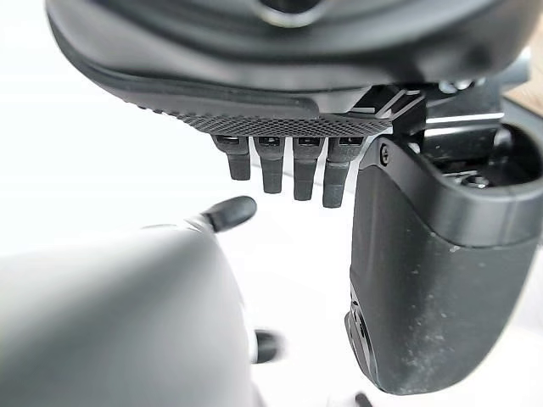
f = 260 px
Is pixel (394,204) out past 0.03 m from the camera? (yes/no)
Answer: Yes.
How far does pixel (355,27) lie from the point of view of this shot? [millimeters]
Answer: 41 mm.
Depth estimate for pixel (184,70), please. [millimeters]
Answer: 51 mm.
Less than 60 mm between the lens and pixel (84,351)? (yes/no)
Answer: No.
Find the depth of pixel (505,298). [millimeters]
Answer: 62 mm.
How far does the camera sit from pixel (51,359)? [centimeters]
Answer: 10.0 cm.
